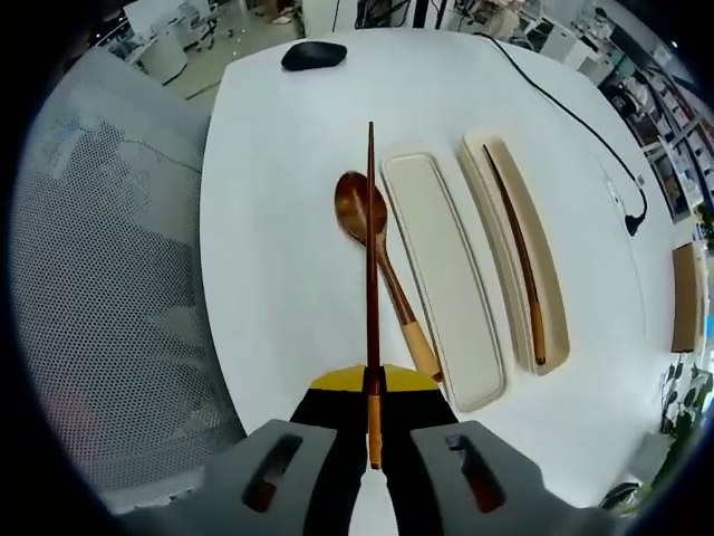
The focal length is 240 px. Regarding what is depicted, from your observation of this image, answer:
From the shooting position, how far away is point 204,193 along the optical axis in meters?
0.206

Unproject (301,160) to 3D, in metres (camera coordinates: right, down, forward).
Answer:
(-0.067, -0.101, 0.215)

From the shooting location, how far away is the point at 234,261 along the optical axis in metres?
0.189

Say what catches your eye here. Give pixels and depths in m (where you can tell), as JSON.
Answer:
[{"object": "cutlery case", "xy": [556, 324], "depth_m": 0.162}, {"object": "grey mesh chair", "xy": [111, 279]}, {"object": "dark computer mouse", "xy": [314, 54]}, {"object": "wooden spoon", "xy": [383, 260]}, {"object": "white tabletop", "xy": [279, 223], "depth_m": 0.198}]

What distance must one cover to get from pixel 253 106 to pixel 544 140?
414 mm

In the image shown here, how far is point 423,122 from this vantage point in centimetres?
23.1

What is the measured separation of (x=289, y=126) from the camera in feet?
0.746

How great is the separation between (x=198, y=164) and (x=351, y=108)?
0.217 metres

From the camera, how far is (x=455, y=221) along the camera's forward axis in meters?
0.200

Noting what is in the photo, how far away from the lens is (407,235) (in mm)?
195

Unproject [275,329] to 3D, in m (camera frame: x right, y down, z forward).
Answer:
(-0.076, 0.056, 0.176)

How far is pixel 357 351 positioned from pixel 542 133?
383 millimetres

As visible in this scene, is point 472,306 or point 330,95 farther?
point 330,95

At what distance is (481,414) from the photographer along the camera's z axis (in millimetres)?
160

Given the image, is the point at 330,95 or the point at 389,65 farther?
the point at 389,65

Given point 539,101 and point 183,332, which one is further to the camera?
point 539,101

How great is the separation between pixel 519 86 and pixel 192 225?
22.33 inches

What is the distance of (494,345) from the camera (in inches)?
6.83
